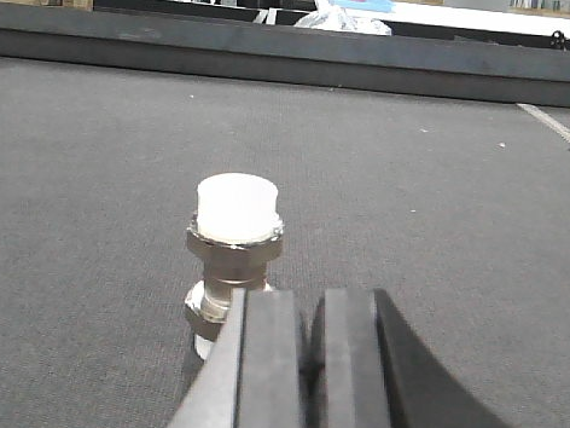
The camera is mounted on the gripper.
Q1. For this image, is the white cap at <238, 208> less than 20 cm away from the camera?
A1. nope

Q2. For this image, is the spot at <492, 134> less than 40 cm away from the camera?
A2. nope

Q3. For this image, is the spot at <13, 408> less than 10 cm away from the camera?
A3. nope

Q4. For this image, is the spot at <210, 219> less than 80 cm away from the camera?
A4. yep

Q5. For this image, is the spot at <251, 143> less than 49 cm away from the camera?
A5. nope

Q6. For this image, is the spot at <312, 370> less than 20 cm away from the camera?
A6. yep

